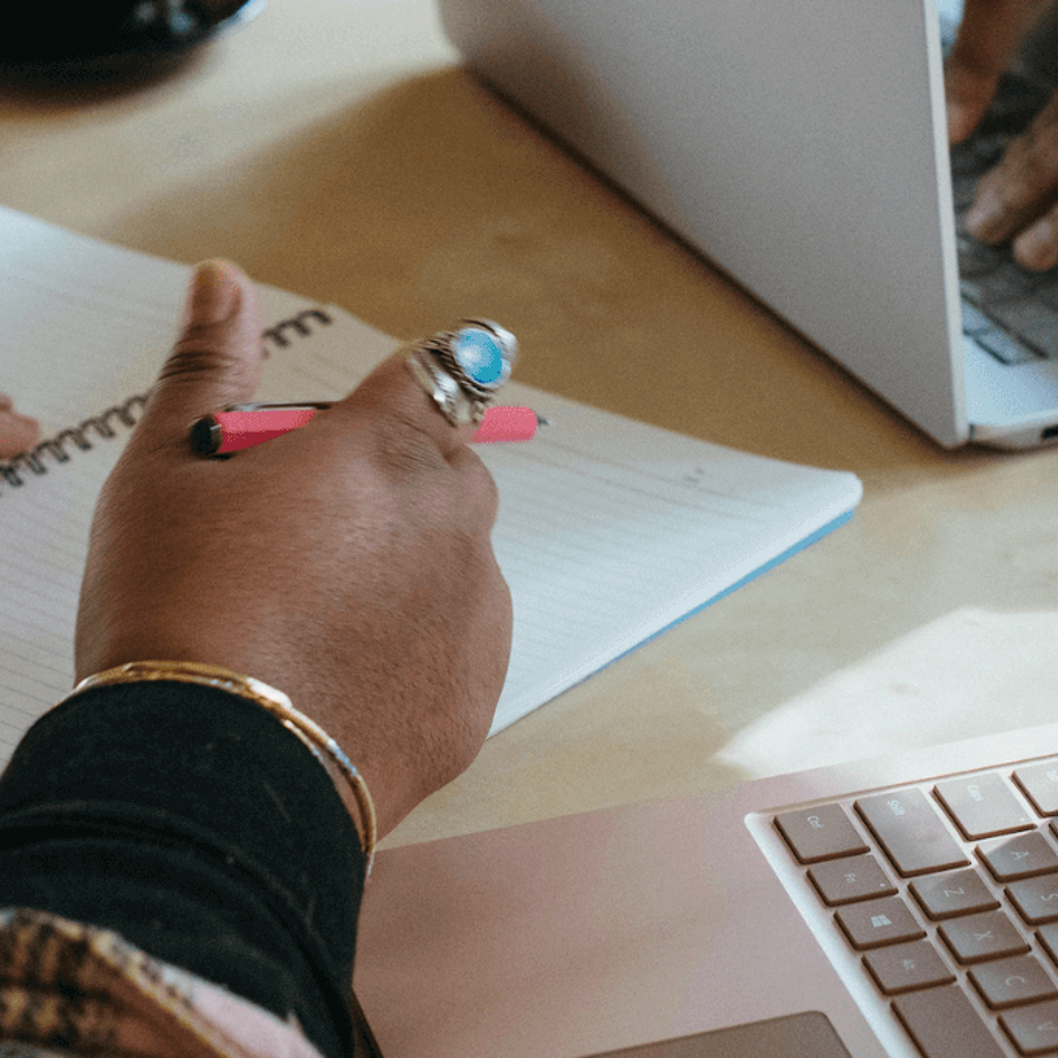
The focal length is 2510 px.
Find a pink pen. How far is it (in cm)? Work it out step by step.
Pixel: (304, 412)
Opposite edges: (192, 426), (541, 422)
Span in pixels = √((541 − 192)² + (426 − 422)²) = 349 px
Actual span ≈ 7.4 cm
Distance = focal length × actual span / span in pixels = 2510 × 7.4 / 349 = 53.2 cm
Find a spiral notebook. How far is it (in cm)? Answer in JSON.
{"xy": [28, 513], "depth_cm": 60.2}
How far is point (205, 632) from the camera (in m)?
0.461
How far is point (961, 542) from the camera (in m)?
0.598
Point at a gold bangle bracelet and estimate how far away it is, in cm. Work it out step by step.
Pixel: (268, 704)
Opposite edges: (118, 666), (369, 784)
Span in pixels = √((369 − 118)² + (784 − 666)²) = 277 px
Actual span ≈ 5.0 cm
Distance = focal length × actual span / span in pixels = 2510 × 5.0 / 277 = 45.3 cm
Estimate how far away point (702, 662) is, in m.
0.555
